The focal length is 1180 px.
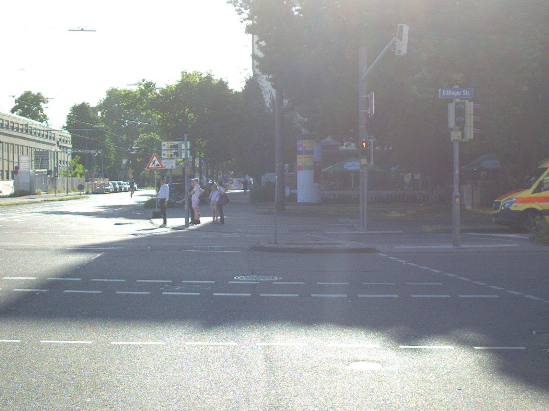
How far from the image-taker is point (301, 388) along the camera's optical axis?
9.09m

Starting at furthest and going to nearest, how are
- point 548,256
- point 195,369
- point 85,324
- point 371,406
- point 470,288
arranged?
point 548,256 > point 470,288 > point 85,324 > point 195,369 > point 371,406

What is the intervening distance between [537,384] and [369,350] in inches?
83.3

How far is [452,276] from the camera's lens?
1937 centimetres

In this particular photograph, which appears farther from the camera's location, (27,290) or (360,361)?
(27,290)

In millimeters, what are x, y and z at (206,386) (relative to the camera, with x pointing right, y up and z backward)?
(-530, -1396, -9090)

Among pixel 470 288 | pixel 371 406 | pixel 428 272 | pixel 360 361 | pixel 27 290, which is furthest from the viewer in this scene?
pixel 428 272

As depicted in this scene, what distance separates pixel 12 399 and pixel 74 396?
18.1 inches

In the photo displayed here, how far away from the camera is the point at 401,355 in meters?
11.1

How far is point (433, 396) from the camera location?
29.2 feet

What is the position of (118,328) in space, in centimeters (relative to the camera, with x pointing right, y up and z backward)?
(-167, -131, -1259)

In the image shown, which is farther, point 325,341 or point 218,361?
point 325,341

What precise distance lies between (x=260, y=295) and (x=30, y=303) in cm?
326

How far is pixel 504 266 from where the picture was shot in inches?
833

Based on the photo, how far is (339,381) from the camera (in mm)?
9479

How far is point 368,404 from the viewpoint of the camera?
8514mm

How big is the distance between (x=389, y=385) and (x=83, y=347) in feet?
10.9

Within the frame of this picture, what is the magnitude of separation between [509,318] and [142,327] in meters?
4.48

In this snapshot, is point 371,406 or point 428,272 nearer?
point 371,406

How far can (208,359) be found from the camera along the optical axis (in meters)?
10.6

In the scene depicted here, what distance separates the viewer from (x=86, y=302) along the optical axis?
49.5 ft

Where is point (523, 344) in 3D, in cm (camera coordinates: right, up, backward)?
(251, -140, -1190)

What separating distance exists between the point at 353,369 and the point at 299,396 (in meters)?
1.54
